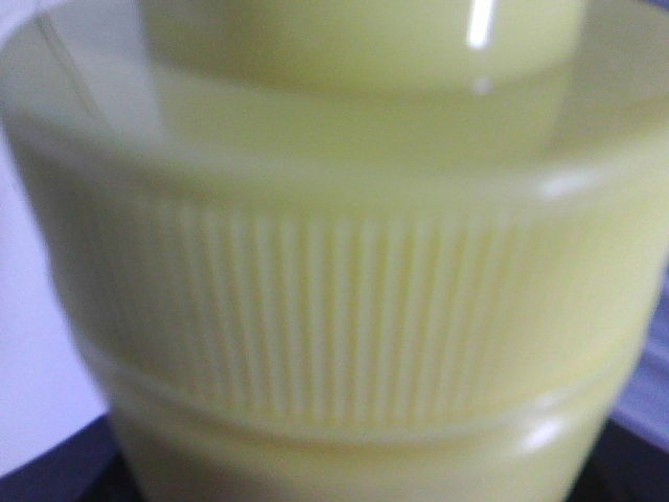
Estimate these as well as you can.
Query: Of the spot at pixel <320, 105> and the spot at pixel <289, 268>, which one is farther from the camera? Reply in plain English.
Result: Of the two, the spot at pixel <289, 268> and the spot at pixel <320, 105>, the farther is the spot at pixel <320, 105>.
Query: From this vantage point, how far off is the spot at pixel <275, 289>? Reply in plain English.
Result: Measured from the camera, the spot at pixel <275, 289> is 10.0 cm away.
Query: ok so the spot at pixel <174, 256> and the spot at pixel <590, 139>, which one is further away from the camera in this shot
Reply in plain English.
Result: Out of the spot at pixel <174, 256> and the spot at pixel <590, 139>, the one further from the camera is the spot at pixel <590, 139>.
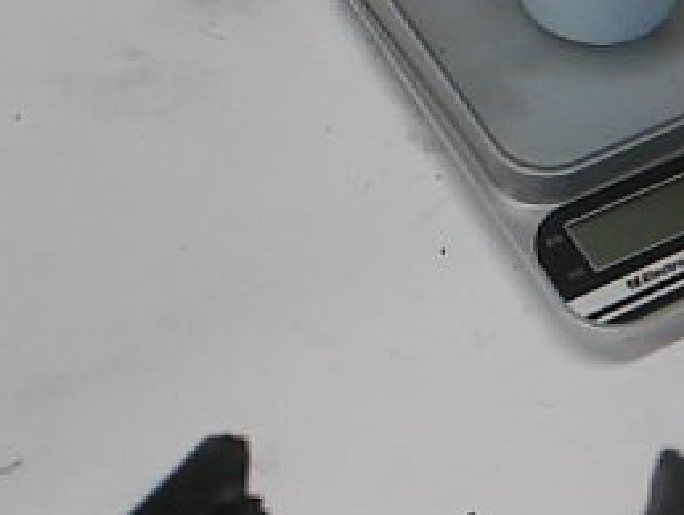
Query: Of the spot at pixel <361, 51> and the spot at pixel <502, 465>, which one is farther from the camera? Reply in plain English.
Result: Of the two, the spot at pixel <502, 465> and the spot at pixel <361, 51>, the farther is the spot at pixel <361, 51>.
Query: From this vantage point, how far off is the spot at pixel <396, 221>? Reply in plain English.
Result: Measured from the camera, the spot at pixel <396, 221> is 44.9 cm away.
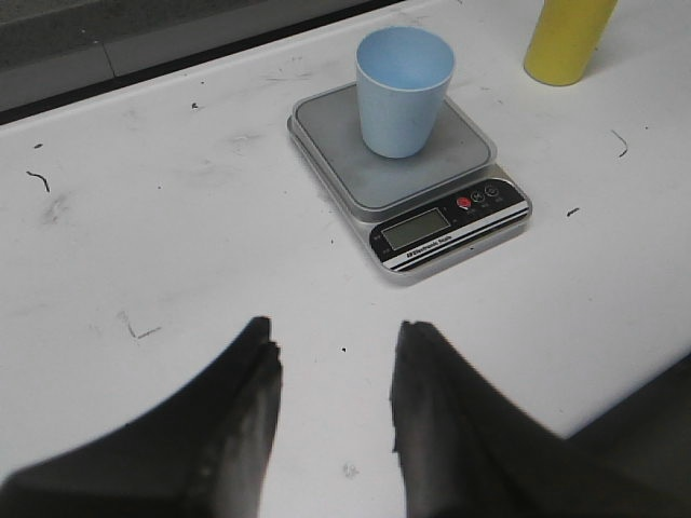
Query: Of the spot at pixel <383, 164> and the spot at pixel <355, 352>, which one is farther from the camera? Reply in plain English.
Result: Of the two, the spot at pixel <355, 352> and the spot at pixel <383, 164>, the farther is the spot at pixel <383, 164>.
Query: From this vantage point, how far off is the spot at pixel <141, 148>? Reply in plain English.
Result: Measured from the camera, the spot at pixel <141, 148> is 50.1 cm away.
